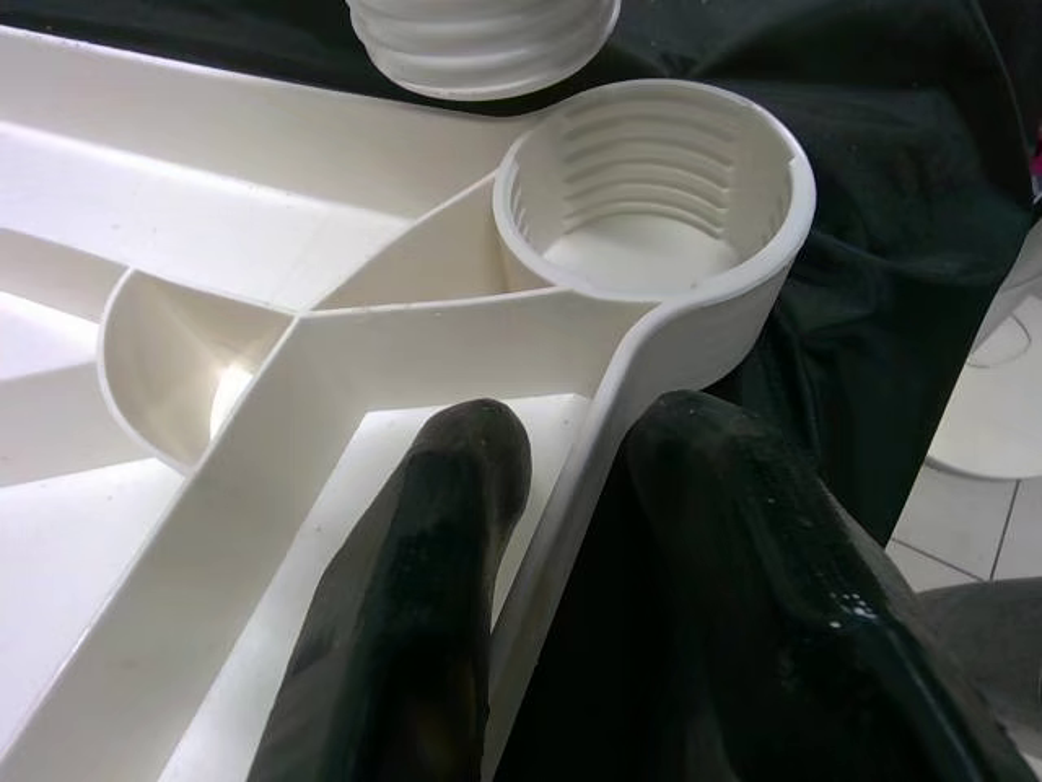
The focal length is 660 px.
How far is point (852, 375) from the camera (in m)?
0.123
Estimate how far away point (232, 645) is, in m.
0.115
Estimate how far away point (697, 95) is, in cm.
12.6
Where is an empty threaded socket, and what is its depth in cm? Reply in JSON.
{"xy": [652, 186], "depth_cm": 14.3}
